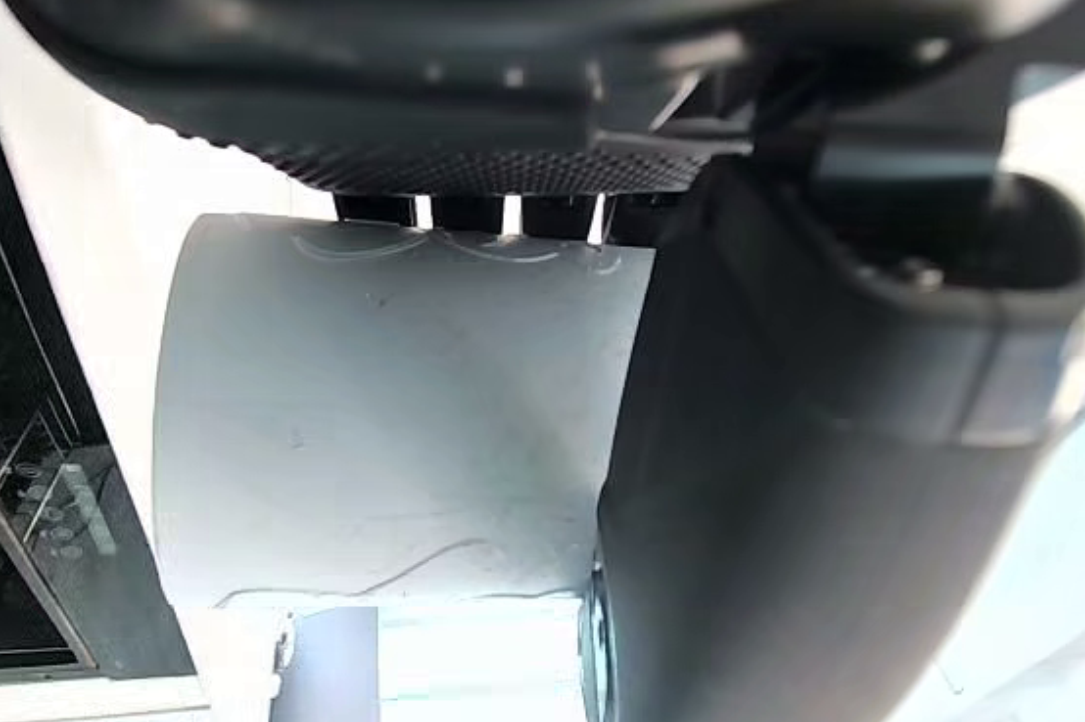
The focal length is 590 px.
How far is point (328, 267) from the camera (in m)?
0.088
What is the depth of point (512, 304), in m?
0.087
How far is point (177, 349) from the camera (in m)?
0.082
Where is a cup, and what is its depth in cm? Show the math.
Location: (382, 421)
Edges: (384, 596), (410, 231)
Apparent size = √((410 - 384)² + (596 - 231)²) = 366 px
Actual size ≈ 5.4 cm
Depth = focal length · actual size / apparent size = 590 · 5.4 / 366 = 8.7 cm
